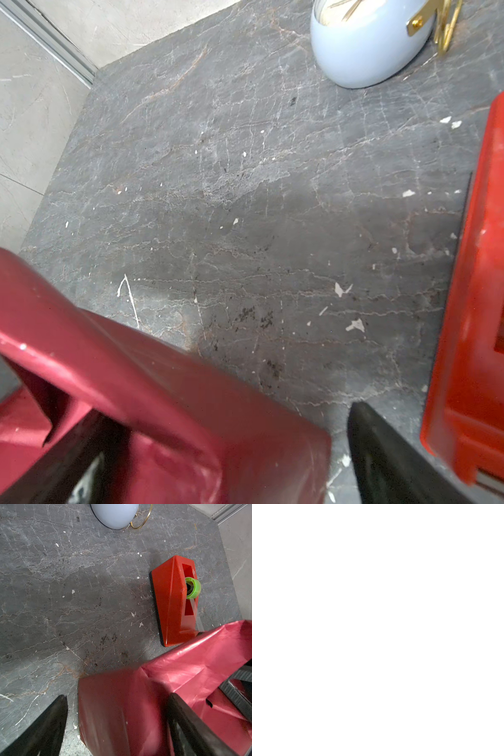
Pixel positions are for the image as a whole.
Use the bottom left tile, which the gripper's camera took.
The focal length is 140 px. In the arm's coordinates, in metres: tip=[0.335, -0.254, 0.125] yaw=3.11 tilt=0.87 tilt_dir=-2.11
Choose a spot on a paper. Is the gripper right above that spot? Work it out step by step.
Paper: pixel (133, 700)
Where the gripper would land: (116, 704)
Offset right in the image ≈ 0.003 m
Offset up in the image ≈ 0.004 m
Image right, in the arm's axes = (cos(yaw), sin(yaw)) = (cos(3.11), sin(3.11)) = (-1.000, 0.032)
Image up, in the arm's axes = (-sin(yaw), cos(yaw)) = (-0.032, -1.000)
Move = offset right × image right + offset up × image up = 0.003 × (-1.000, 0.032) + 0.004 × (-0.032, -1.000) = (-0.003, -0.004) m
New position = tip + move = (0.335, -0.254) + (-0.003, -0.004) = (0.332, -0.258) m
Distance to move = √((-0.003)² + (-0.004)²) = 0.005 m
Lined up (within 0.02 m)? 0.005 < 0.02, so yes
